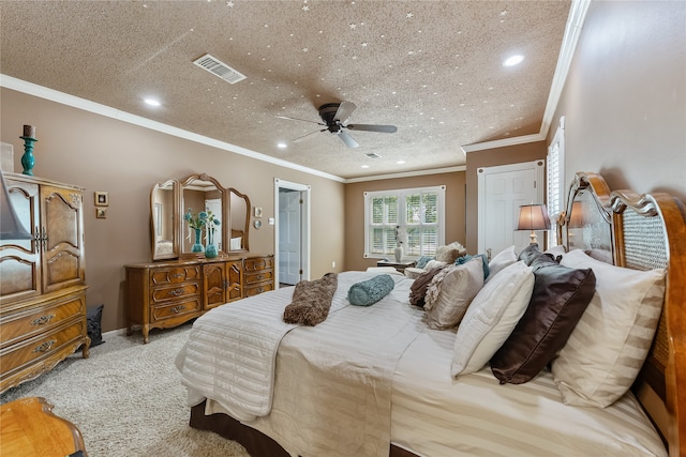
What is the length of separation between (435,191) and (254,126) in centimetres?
399

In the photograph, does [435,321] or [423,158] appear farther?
[423,158]

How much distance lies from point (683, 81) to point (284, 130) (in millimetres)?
3457

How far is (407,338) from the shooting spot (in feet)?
4.44

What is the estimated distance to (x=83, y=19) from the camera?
178cm

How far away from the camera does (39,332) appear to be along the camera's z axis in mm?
2121

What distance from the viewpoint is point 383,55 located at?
2.12m

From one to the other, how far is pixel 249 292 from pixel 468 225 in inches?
140

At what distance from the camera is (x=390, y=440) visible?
1.08 meters

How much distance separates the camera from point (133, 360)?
2613mm

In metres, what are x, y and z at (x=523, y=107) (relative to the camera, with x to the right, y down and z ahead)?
(1.94, -1.30, 3.05)

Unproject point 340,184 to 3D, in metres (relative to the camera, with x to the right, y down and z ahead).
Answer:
(-0.07, -1.09, 7.04)

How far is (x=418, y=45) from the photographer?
2.02 meters

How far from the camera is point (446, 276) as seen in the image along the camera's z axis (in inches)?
60.3

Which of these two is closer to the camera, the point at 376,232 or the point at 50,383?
the point at 50,383

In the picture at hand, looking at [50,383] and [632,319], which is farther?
[50,383]

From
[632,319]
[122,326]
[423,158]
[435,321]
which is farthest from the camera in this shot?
[423,158]

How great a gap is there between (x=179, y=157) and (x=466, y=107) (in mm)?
3604

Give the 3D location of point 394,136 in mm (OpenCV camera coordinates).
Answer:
(728, -1291, 3980)

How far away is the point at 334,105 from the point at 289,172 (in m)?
2.90

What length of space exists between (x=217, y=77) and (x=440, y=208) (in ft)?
15.8

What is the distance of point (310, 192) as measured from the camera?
607cm

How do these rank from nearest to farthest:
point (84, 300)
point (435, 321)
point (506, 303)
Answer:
point (506, 303), point (435, 321), point (84, 300)
